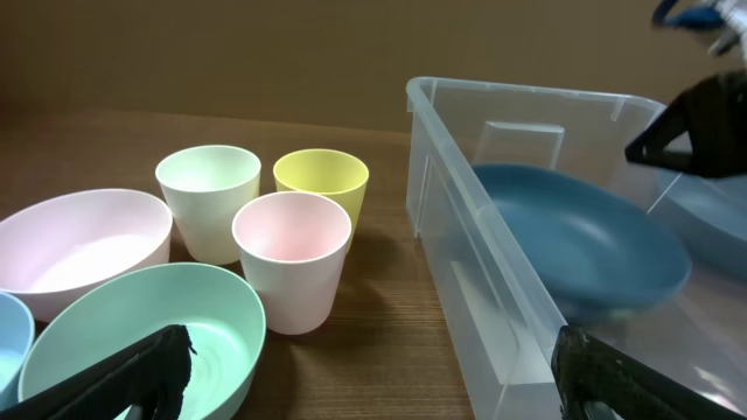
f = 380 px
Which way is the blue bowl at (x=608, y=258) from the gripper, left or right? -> right
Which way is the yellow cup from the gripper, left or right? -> left
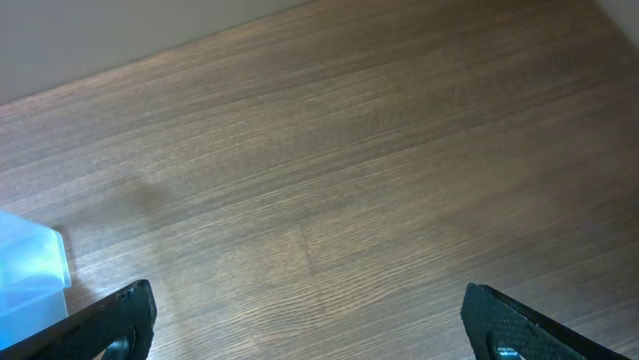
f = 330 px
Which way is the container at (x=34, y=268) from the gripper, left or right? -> left
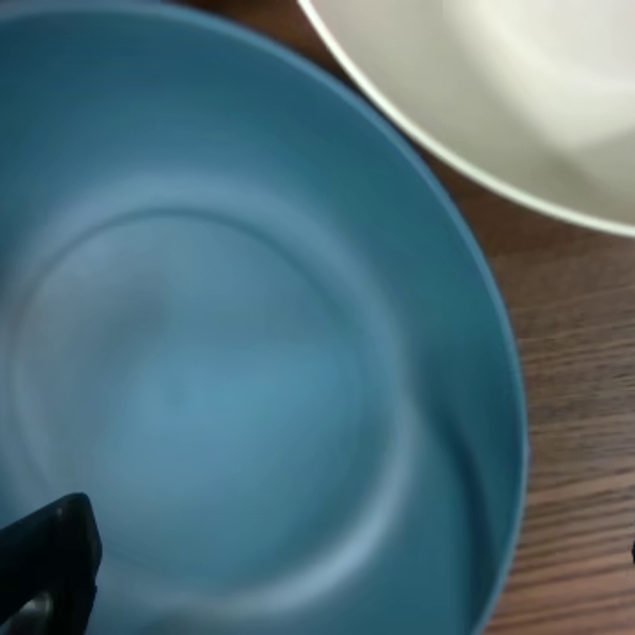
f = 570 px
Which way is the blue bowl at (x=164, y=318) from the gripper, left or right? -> left
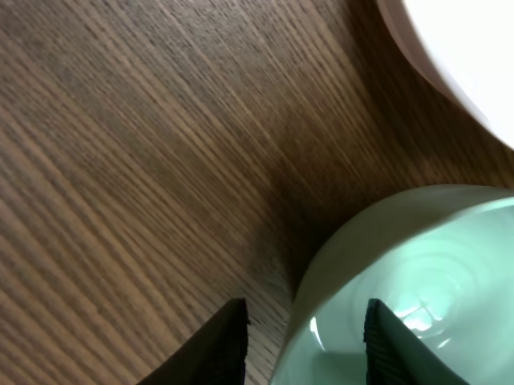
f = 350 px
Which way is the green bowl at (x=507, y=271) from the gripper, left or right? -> right
